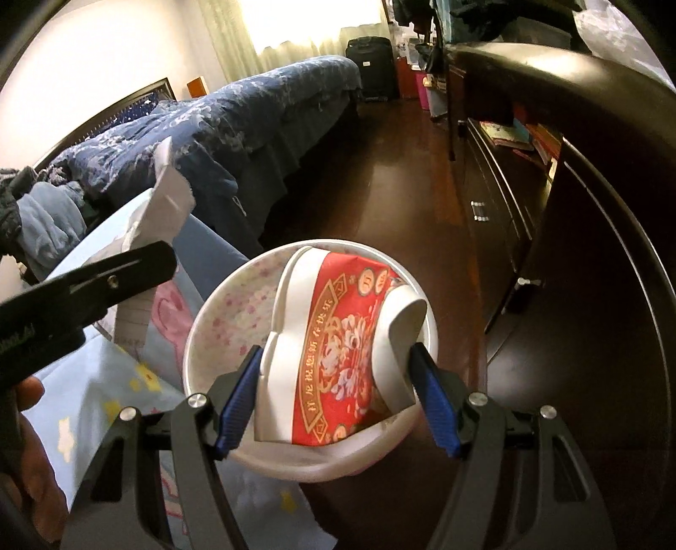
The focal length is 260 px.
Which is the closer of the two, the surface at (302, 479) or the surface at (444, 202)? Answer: surface at (302, 479)
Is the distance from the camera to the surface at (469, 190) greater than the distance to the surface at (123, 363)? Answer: Yes.
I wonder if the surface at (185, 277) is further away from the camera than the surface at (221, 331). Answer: Yes.
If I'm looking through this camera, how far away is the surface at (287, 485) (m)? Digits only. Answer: 0.280
